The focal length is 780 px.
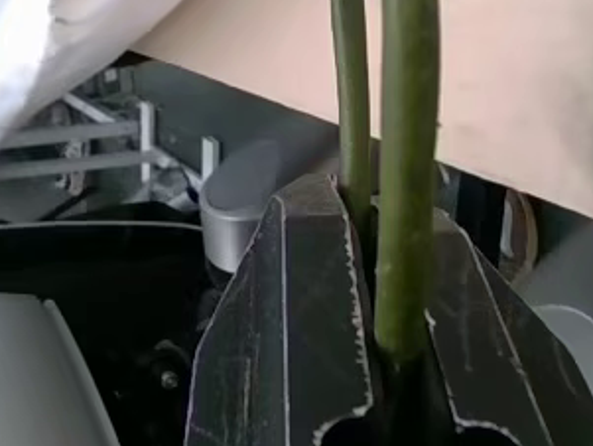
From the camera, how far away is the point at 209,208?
1.623ft

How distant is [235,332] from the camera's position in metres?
0.07

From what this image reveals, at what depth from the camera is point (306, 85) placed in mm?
190

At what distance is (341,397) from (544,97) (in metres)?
0.10

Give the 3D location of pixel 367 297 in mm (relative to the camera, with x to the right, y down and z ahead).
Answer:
(6, 6, 68)

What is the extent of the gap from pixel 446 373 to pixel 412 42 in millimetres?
26

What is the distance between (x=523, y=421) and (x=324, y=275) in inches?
0.78

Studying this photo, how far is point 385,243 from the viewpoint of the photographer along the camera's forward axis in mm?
64

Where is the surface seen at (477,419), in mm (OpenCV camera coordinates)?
(13, 14, 59)

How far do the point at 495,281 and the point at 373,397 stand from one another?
18 millimetres

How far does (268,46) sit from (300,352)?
15.3 cm

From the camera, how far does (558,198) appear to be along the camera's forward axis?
13.6 centimetres

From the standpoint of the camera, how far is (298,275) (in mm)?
68

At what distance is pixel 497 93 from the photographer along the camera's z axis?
0.15m

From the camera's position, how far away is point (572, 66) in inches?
5.18

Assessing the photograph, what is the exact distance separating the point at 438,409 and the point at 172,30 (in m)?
0.21

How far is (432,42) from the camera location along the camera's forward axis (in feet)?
0.19

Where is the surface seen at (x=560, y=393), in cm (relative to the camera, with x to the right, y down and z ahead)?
(2.1, 1.3, 6.2)
